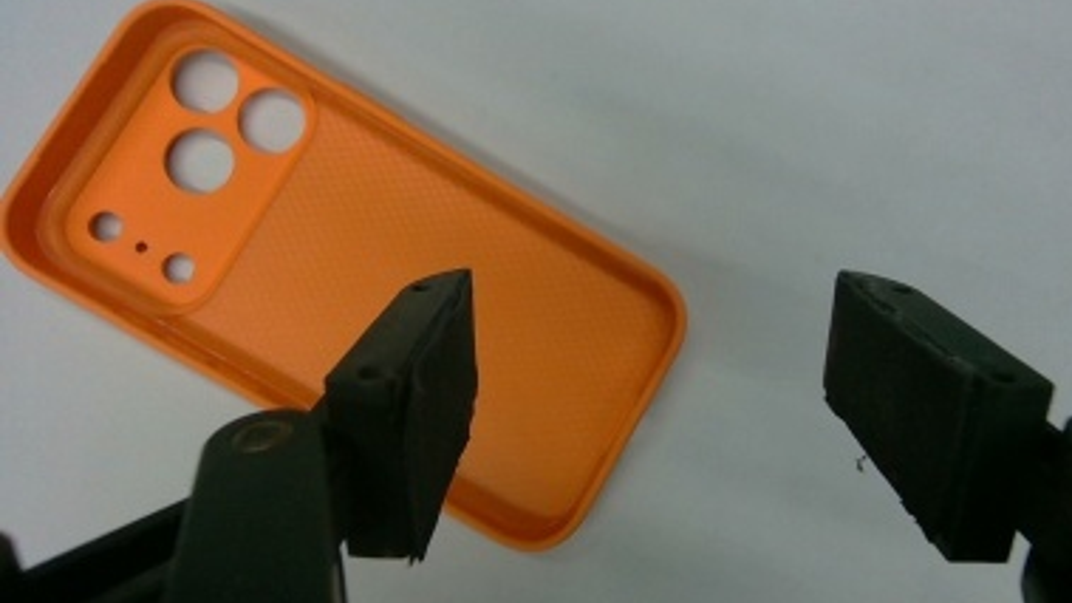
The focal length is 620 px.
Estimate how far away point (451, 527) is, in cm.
15.4
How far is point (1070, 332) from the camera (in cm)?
16.5
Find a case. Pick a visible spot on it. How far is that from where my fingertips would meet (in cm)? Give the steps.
Where the fingertips would meet: pixel (647, 321), depth ≈ 11.2 cm
Case: pixel (383, 276), depth ≈ 15.6 cm
Ahead = object depth - fingertip depth = 15.6 - 11.2 = 4.4 cm
Right of the fingertips ≈ -6.3 cm
Down from the fingertips ≈ -0.8 cm
Total distance = √(ahead² + right² + down²) = √(4.4² + (-6.3)² + (-0.8)²) = 7.7 cm
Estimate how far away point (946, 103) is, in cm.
16.8
